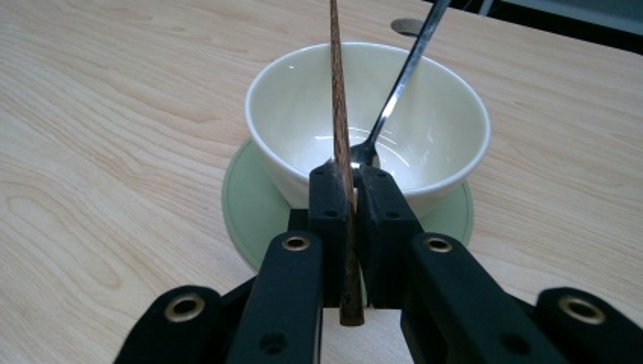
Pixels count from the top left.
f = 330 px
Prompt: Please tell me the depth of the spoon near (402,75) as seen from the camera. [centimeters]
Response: 19.6

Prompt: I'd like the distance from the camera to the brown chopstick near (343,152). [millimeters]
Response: 111

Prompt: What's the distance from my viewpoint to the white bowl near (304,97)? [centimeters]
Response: 20.8

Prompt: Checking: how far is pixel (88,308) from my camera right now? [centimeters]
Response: 16.3

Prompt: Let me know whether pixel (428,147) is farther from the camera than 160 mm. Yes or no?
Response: yes

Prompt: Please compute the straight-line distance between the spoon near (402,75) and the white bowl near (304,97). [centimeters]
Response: 6.1

